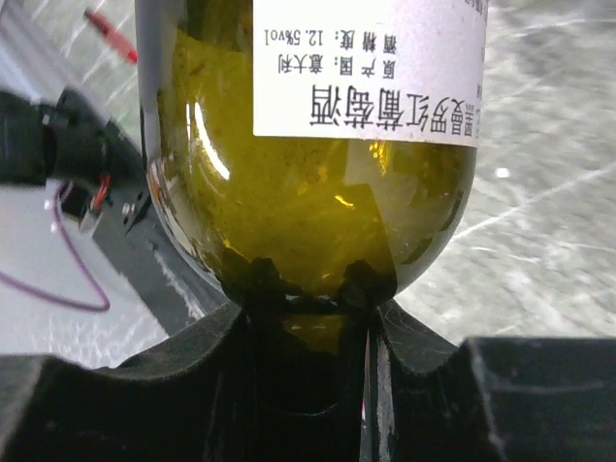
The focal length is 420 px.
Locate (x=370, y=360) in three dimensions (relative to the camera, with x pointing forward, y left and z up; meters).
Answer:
(0.113, -0.017, -0.035)

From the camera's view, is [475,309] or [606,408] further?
[475,309]

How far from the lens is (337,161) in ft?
0.277

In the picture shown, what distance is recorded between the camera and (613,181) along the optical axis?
260mm

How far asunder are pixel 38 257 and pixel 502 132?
591mm

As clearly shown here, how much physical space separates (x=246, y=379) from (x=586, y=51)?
0.301m

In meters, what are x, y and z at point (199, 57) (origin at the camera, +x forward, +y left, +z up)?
(0.086, 0.022, 0.035)

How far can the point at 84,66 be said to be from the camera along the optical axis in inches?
20.86

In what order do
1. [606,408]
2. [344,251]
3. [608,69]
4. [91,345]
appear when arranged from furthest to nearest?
[91,345] > [608,69] > [344,251] > [606,408]

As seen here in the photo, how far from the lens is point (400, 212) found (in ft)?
0.297

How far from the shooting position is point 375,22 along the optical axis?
0.081 m

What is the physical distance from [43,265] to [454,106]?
2.060 ft

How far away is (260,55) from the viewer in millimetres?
82

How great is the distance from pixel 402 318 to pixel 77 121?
536 millimetres

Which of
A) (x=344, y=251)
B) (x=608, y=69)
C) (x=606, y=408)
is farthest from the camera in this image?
(x=608, y=69)

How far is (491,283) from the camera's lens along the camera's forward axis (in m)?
0.301

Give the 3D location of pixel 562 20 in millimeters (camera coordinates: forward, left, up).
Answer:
(272, -173, 143)

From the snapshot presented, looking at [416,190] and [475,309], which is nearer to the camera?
[416,190]

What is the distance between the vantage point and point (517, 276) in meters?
0.291

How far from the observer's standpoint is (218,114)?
0.086 metres

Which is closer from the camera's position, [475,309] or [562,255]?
[562,255]

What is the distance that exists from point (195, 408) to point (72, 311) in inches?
22.21

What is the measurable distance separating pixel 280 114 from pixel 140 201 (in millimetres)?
429
